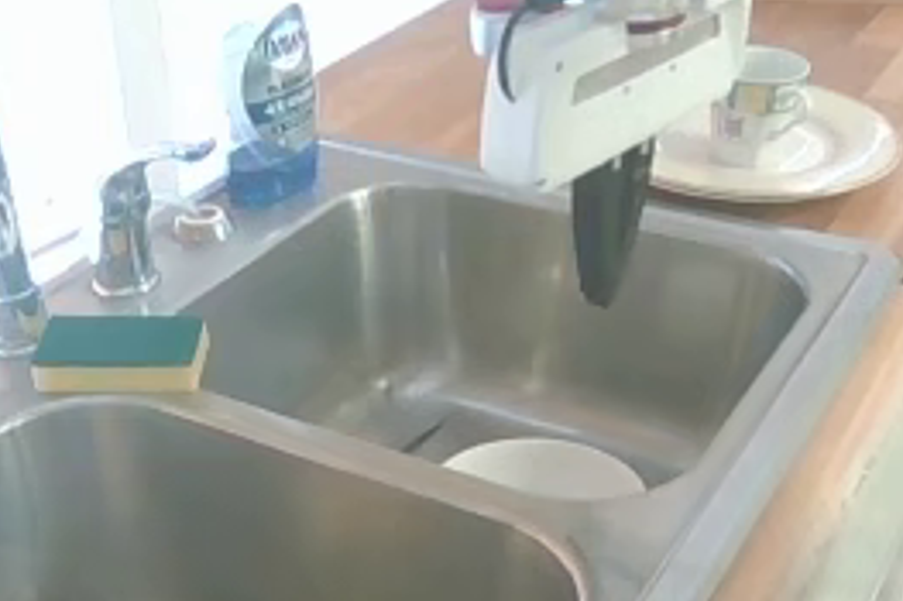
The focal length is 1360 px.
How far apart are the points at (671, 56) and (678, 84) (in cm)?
1.7
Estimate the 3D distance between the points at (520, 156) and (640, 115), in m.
0.095
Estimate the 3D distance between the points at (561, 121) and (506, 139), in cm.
2.8
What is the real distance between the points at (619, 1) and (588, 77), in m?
0.038
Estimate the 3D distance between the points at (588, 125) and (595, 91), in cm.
1.7
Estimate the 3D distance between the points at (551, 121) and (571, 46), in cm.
3.6
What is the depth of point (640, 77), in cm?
69.9
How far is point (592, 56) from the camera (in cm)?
65.9
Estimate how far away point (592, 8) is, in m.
0.661
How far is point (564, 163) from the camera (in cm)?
67.3
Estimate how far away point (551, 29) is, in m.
0.650
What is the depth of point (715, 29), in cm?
74.5
